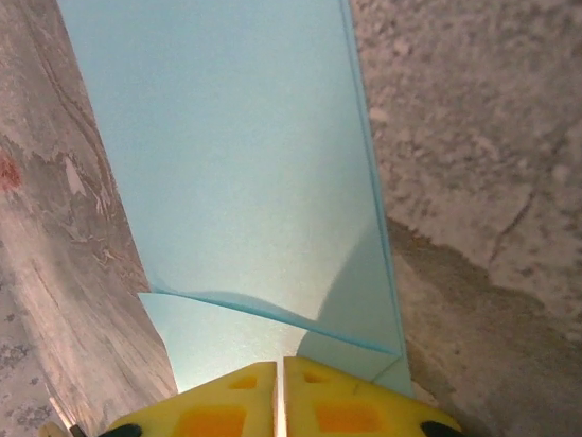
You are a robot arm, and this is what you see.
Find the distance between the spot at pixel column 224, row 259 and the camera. Roughly 0.101 m.
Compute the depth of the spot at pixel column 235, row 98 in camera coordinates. Roughly 0.079 m.
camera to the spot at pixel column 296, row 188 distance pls Roughly 0.074 m.
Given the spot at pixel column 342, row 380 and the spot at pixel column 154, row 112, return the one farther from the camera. The spot at pixel column 154, row 112.
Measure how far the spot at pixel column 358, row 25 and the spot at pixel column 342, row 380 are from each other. Roughly 0.061 m.
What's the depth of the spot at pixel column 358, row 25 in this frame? Roughly 0.057 m.
